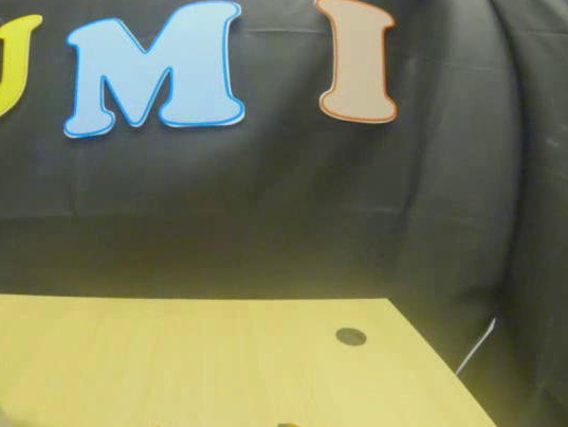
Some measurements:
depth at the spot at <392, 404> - 33.4 centimeters
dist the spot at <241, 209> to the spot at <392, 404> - 42.1 centimeters
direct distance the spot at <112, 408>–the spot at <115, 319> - 21.8 centimeters
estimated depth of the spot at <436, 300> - 64.7 centimeters
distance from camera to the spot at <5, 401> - 21.7 centimeters
